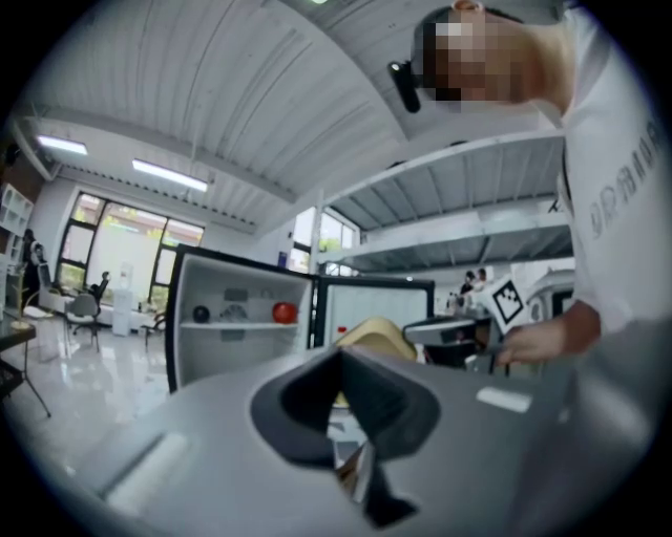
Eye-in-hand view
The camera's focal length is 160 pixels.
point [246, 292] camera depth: 22 inches.
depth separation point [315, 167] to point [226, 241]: 52 inches.
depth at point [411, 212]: 45 inches.
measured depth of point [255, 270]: 16 inches.
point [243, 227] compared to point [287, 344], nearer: Point [287, 344].
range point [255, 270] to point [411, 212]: 46 inches.
